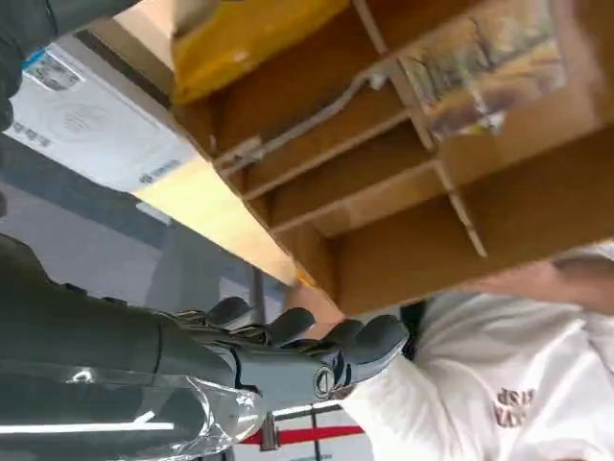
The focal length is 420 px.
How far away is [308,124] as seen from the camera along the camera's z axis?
0.210m

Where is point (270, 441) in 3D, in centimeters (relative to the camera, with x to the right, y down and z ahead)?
(-13.3, 74.9, 145.9)

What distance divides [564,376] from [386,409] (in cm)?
29.8

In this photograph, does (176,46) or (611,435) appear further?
(611,435)

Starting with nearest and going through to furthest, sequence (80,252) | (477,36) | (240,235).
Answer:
(477,36) → (240,235) → (80,252)

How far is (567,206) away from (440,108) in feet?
0.296

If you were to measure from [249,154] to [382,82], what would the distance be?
0.076 m

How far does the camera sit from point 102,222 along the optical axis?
5.601 ft

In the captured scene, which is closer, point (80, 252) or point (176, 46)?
point (176, 46)

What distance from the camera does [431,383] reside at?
0.713 m

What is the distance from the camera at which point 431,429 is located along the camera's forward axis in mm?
671

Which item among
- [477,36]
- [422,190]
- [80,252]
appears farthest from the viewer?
[80,252]

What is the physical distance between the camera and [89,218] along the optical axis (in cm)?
167.0

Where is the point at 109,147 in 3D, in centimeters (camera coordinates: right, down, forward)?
(-13.2, -5.5, 26.9)

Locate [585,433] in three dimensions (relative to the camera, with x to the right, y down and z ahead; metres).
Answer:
(0.441, 0.323, 0.678)

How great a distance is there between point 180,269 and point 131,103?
118.5 cm

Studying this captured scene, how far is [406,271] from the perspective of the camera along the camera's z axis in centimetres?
27.5

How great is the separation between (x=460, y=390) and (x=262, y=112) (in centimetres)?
64.5

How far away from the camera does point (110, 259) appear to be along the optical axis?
6.481ft

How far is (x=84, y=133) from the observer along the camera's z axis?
0.255 m

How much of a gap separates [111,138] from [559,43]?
0.854 feet

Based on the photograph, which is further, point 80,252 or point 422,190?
point 80,252

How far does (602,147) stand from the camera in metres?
0.245
